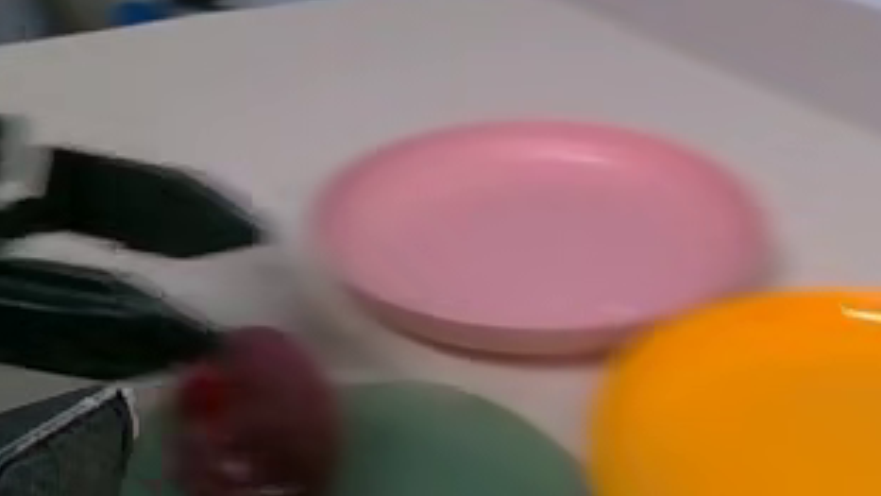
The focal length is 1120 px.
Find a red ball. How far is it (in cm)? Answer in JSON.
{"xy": [256, 423], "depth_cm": 31.8}
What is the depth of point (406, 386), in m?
0.404
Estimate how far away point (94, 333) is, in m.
0.267
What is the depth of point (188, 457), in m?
0.323
